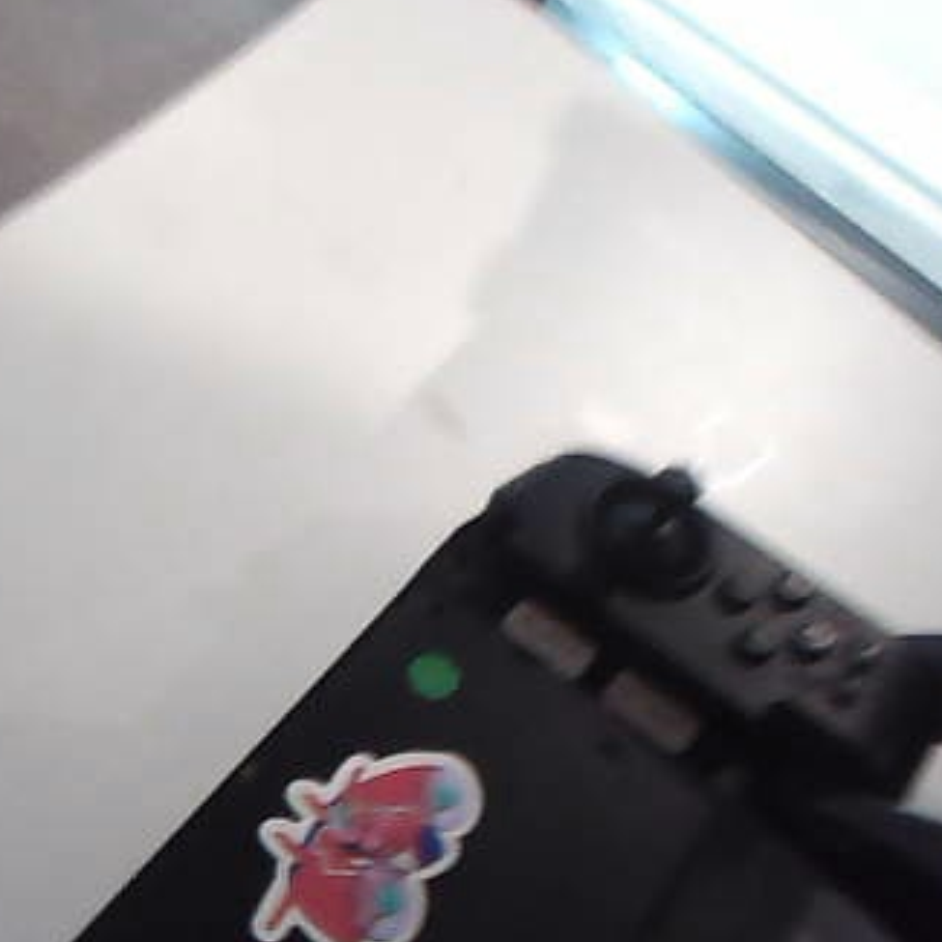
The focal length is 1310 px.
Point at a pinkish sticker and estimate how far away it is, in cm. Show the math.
Pixel: (384, 827)
Opposite edges: (263, 846), (457, 859)
Apparent size = sqrt((457 - 263)**2 + (859 - 846)**2) = 194 px
True size ~ 3.9 cm
Depth = focal length * true size / apparent size = 1310 * 3.9 / 194 = 26.3 cm
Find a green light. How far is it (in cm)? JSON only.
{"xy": [436, 676], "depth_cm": 28.2}
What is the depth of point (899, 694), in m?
0.292
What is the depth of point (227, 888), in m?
0.246
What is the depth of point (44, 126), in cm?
134.3
